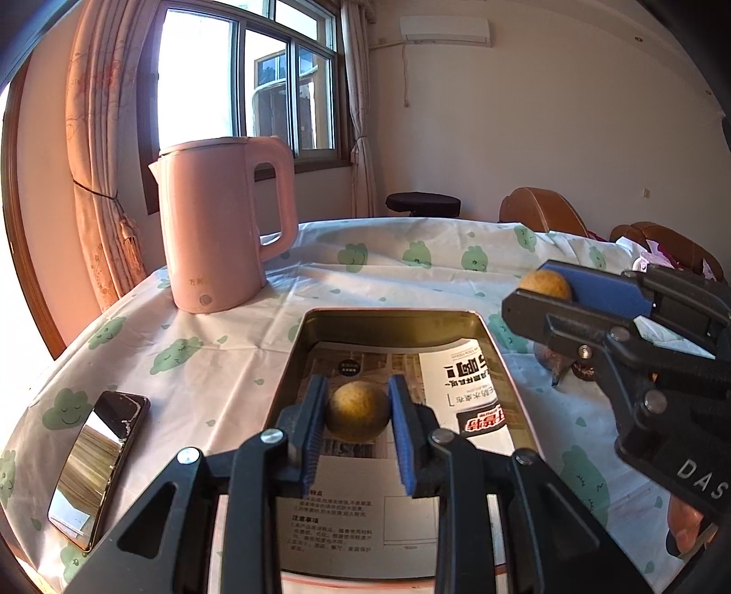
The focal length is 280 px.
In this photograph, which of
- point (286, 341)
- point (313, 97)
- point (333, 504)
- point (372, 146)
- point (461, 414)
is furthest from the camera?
point (372, 146)

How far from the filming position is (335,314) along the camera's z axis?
0.776ft

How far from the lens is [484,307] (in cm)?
30.2

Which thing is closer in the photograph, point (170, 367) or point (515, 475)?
point (515, 475)

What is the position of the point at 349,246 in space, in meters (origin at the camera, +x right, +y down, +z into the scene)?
(-0.012, -0.100, 0.411)

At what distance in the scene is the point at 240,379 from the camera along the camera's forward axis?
222 mm

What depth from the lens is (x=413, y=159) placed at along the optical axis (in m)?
2.227

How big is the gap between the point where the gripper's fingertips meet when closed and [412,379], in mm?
103

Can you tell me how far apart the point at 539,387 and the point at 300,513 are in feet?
0.691

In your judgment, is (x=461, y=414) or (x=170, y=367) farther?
(x=170, y=367)

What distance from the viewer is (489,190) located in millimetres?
2112

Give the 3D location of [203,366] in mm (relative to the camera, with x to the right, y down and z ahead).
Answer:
(-148, 51, 236)

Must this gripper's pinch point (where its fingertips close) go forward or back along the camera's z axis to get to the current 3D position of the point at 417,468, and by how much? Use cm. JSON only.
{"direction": "back", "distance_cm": 6.2}

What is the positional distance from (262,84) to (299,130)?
436 millimetres

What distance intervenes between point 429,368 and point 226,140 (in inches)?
12.63

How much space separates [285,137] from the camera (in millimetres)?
1510

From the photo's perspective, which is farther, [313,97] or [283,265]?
[313,97]

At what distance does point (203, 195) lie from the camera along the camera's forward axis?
0.261m

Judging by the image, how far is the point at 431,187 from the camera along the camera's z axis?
2.299 m

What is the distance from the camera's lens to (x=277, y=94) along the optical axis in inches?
51.62

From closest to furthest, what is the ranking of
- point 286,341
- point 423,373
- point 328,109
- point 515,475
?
point 515,475
point 423,373
point 286,341
point 328,109

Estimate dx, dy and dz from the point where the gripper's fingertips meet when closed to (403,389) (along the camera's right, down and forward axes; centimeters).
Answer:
(1.8, -0.5, -2.6)

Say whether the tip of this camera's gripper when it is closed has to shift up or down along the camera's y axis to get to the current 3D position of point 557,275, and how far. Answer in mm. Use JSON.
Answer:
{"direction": "up", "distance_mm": 50}

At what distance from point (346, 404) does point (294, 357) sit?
101 mm

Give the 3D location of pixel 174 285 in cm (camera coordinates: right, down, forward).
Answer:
(-23.9, -3.5, 30.7)

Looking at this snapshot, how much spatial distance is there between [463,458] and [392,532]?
0.313 ft

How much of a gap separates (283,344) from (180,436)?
132 millimetres
